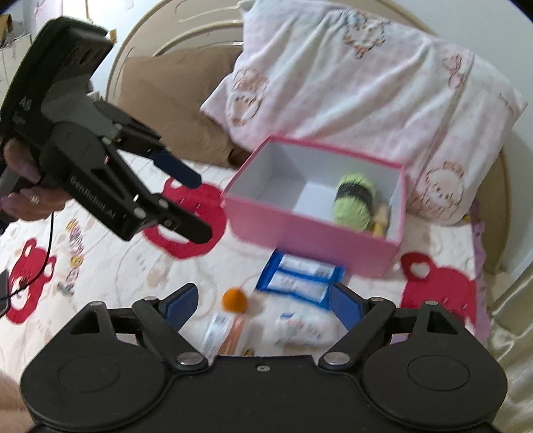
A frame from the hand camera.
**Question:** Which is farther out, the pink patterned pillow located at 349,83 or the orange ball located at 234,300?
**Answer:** The pink patterned pillow

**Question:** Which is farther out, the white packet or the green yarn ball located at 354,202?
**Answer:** The green yarn ball

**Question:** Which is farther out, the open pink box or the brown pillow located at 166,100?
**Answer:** The brown pillow

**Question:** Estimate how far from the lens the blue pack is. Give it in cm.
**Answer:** 38.7 centimetres

